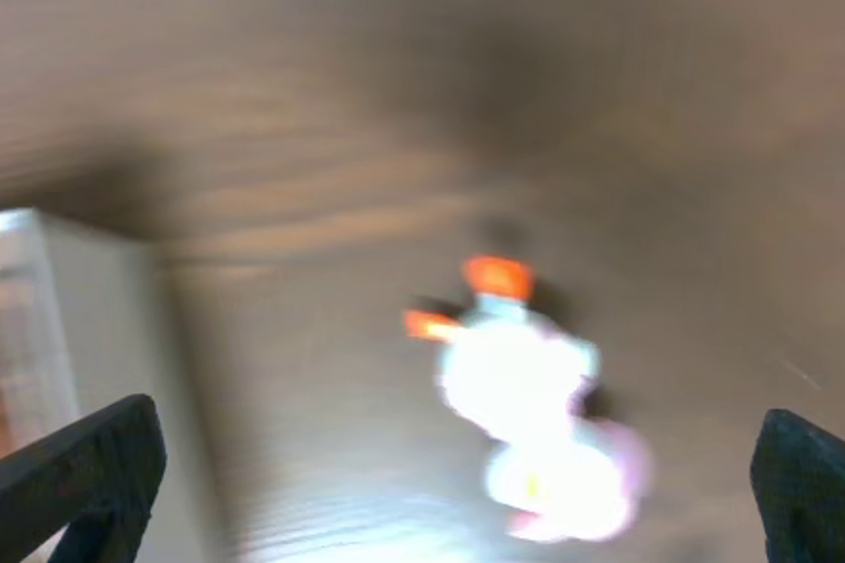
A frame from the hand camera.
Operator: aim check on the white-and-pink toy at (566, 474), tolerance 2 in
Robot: No
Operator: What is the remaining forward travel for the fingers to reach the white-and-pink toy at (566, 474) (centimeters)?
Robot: 12.5
